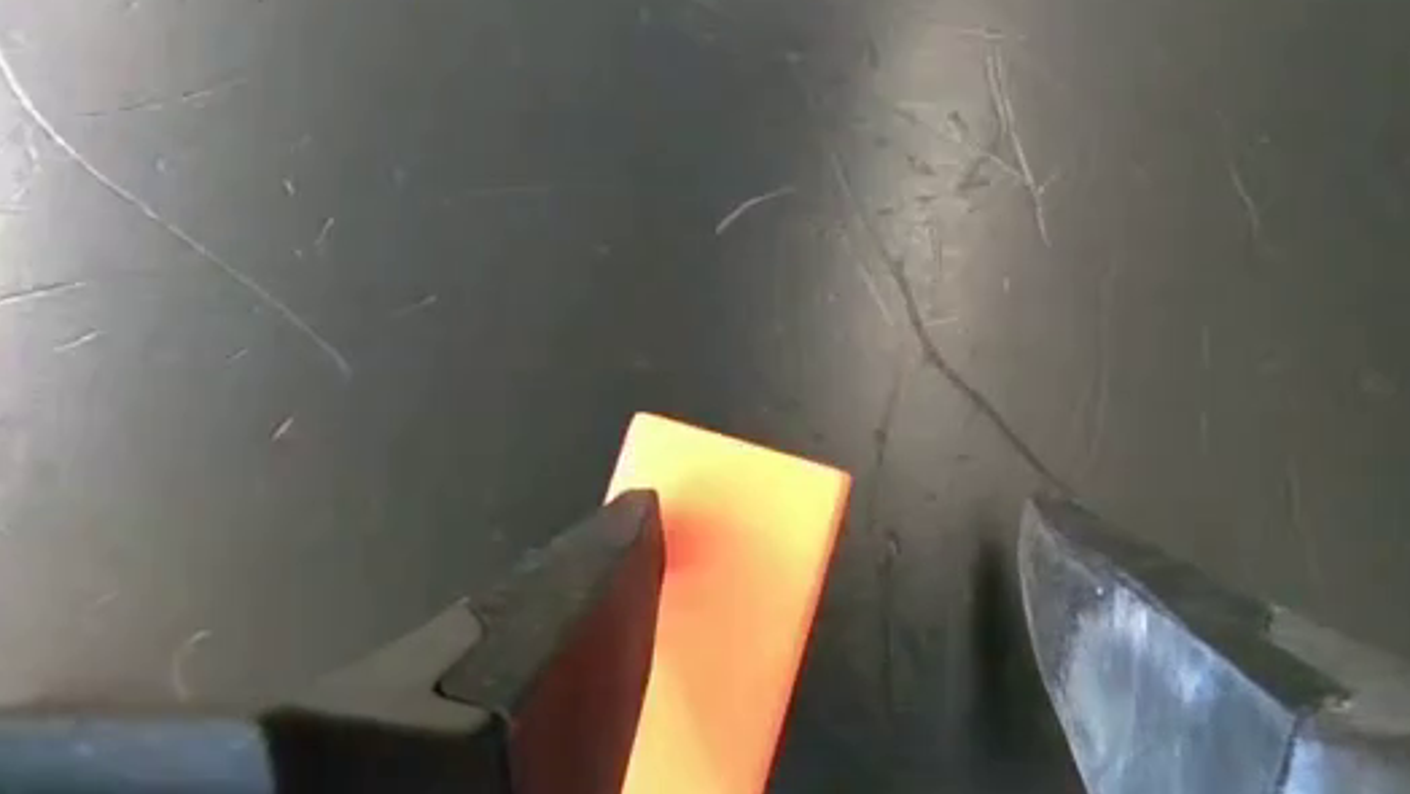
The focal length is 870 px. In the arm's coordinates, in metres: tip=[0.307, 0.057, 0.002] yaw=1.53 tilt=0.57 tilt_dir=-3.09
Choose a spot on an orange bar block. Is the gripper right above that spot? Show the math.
Orange bar block: at (709, 623)
Where the gripper would land: (850, 539)
Error right in the picture ≈ -0.018 m
Error up in the picture ≈ -0.010 m
Picture right, in the arm's axes = (cos(yaw), sin(yaw)) = (cos(1.53), sin(1.53)) = (0.041, 0.999)
Picture up, in the arm's axes = (-sin(yaw), cos(yaw)) = (-0.999, 0.041)
Move = error right × picture right + error up × picture up = -0.018 × (0.041, 0.999) + (-0.010) × (-0.999, 0.041) = (0.009, -0.018) m
Goal = tip + move = (0.307, 0.057) + (0.009, -0.018) = (0.316, 0.039) m
Length of the move = √(0.009² + (-0.018)²) = 0.02012 m
Lined up (within 0.02 m)? 0.02012 ≥ 0.02, so no
